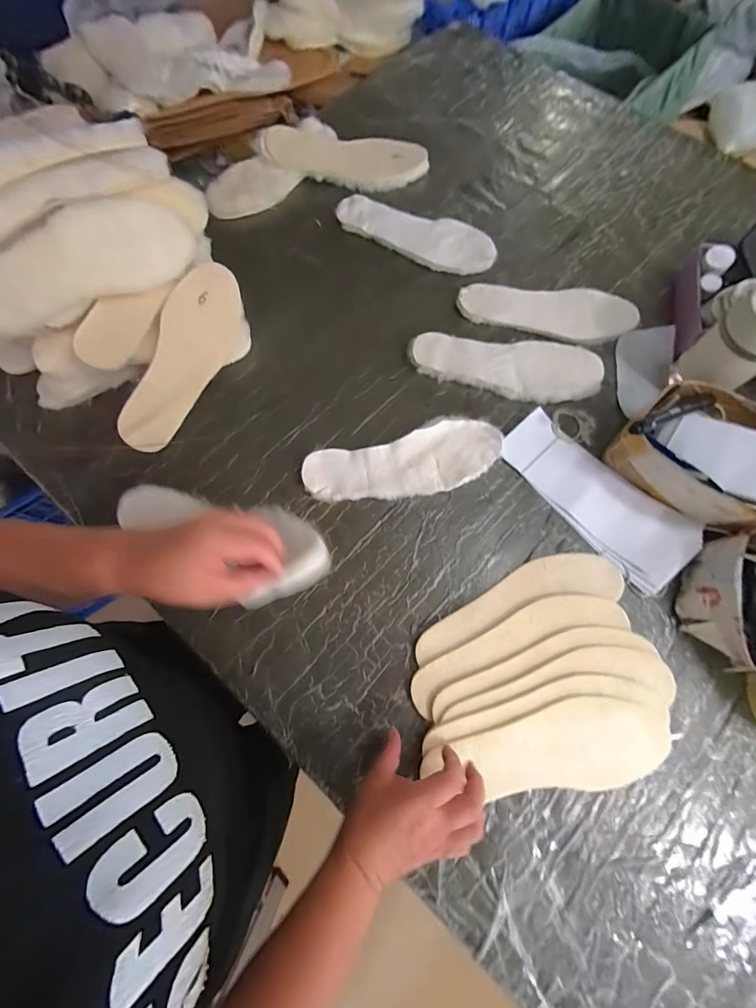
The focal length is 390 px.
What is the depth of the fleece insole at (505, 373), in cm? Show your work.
Opposite edges: (408, 356), (602, 381)
True size: about 29.1 cm
Apparent size = sqrt((602 - 408)^2 + (381 - 356)^2) = 196 px
Depth = focal length * true size / apparent size = 390 * 29.1 / 196 = 57.9 cm
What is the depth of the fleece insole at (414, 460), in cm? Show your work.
Opposite edges: (306, 489), (503, 439)
True size: about 28.0 cm
Apparent size = sqrt((503 - 306)^2 + (489 - 439)^2) = 203 px
Depth = focal length * true size / apparent size = 390 * 28.0 / 203 = 53.8 cm
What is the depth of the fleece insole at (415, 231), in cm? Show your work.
Opposite edges: (335, 216), (496, 259)
True size: about 28.3 cm
Apparent size = sqrt((496 - 335)^2 + (259 - 216)^2) = 167 px
Depth = focal length * true size / apparent size = 390 * 28.3 / 167 = 66.1 cm
